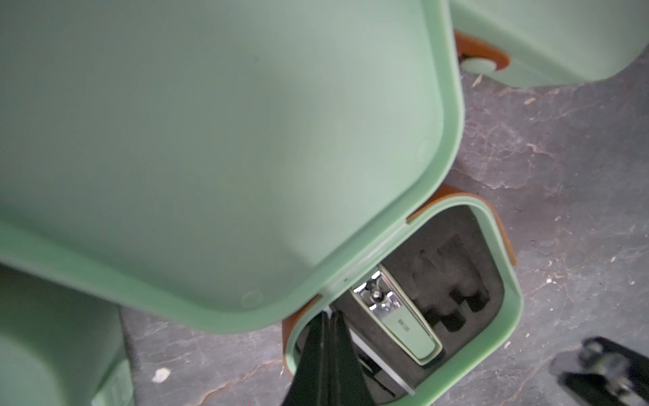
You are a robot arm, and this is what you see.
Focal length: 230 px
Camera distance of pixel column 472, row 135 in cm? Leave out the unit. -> 10.2
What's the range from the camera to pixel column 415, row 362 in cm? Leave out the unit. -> 12.8
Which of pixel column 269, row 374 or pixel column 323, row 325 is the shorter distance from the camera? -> pixel column 323, row 325
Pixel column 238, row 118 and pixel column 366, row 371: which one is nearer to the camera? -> pixel column 238, row 118
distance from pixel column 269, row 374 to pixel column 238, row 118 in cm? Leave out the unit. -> 12.2
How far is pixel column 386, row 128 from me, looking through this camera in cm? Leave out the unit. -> 7.3
